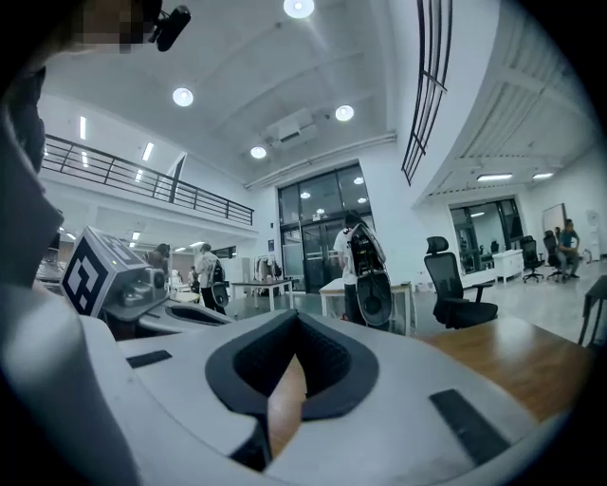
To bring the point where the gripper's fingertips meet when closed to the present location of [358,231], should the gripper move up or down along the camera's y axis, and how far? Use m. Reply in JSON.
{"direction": "up", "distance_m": 0.138}

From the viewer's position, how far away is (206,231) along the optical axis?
13.741ft

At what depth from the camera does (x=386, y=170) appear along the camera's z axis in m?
3.770

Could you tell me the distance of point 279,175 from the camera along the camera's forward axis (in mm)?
5211

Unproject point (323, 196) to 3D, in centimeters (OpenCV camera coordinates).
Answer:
(85.5, -155.5, 490.9)

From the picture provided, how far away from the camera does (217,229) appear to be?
4267 mm

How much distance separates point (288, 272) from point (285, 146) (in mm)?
4474

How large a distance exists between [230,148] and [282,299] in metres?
5.415

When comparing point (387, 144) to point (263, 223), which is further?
point (263, 223)

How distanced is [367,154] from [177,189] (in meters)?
6.001

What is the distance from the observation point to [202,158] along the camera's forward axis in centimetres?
387.5

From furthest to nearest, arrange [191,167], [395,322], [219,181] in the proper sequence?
1. [219,181]
2. [191,167]
3. [395,322]

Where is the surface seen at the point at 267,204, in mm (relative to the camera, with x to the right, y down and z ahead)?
(-1278, -1463, 5601)

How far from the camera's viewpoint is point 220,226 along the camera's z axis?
436.7cm

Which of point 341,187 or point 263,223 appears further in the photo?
point 263,223

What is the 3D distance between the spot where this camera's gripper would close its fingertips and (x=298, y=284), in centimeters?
513.3

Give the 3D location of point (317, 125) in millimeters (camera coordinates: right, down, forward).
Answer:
(540, -3536, 3694)

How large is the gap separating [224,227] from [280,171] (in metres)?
2.852

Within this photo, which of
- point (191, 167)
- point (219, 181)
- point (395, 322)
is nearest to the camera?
point (395, 322)

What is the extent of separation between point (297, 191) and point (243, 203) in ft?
7.314

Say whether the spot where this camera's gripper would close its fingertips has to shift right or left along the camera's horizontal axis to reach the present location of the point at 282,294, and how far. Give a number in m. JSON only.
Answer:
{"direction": "left", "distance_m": 0.626}

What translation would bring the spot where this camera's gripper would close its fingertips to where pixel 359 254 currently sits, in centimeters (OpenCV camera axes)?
(52.9, 6.8, 107.7)

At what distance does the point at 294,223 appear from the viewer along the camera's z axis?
17.285 ft

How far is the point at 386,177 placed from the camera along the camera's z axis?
3767 millimetres

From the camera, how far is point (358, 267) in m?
1.186

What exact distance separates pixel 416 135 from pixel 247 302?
6209 millimetres

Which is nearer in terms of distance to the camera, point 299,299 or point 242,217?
point 299,299
